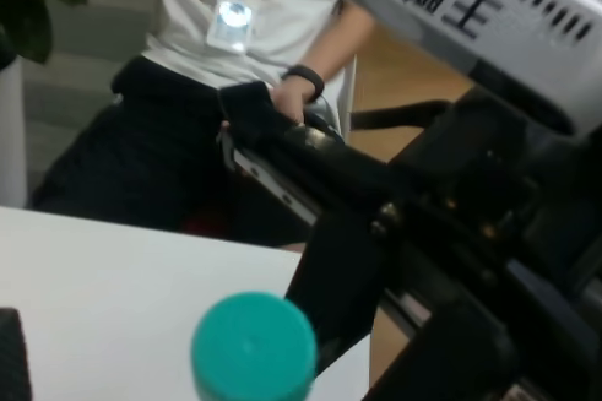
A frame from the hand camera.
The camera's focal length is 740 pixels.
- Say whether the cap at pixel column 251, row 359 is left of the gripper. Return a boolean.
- True
